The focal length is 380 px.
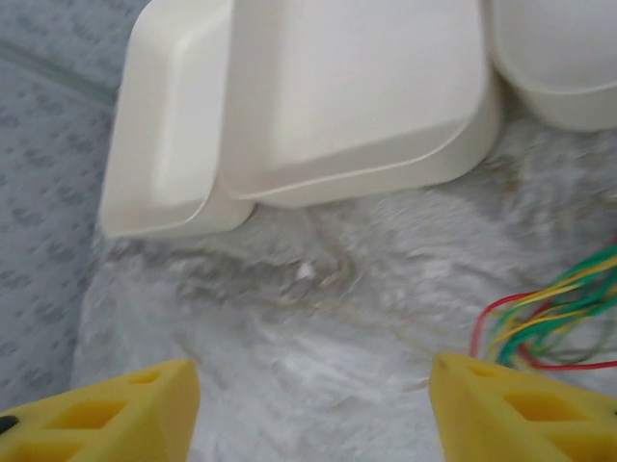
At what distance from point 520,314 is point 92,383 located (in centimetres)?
64.0

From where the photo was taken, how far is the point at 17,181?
0.685 metres

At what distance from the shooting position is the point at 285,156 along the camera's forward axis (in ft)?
1.379

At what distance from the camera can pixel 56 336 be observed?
27.67 inches

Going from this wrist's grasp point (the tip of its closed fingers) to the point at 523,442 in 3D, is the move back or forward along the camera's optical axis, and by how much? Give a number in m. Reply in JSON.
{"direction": "back", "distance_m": 0.038}

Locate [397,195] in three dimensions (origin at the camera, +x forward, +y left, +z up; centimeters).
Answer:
(33.1, -7.7, 3.1)

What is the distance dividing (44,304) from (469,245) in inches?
29.55

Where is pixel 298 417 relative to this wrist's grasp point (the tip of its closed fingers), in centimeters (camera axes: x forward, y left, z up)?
(25.7, 1.2, -13.9)

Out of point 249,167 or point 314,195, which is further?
point 249,167

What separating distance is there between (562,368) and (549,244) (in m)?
0.079

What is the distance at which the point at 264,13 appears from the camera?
1.460 feet

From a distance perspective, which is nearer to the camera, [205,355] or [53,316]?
[205,355]

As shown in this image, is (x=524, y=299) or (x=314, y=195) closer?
(x=524, y=299)

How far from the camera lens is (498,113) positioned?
0.857 ft

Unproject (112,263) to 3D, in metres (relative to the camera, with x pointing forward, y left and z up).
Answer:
(0.643, 0.339, -0.055)

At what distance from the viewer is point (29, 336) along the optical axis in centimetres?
67.1

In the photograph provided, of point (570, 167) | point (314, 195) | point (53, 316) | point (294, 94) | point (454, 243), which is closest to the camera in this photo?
point (570, 167)

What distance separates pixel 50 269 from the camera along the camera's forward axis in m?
0.709

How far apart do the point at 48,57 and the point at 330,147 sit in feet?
2.212

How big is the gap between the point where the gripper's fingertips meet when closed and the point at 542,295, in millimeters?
201

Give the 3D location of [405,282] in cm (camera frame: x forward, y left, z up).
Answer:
(31.1, -7.9, -4.2)

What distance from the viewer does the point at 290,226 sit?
403mm

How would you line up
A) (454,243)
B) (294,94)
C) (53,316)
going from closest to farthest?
(454,243)
(294,94)
(53,316)

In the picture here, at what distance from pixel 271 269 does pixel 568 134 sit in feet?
0.945

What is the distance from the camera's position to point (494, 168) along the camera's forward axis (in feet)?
0.933

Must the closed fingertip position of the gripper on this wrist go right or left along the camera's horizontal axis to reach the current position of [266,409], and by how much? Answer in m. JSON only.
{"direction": "left", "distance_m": 0.044}
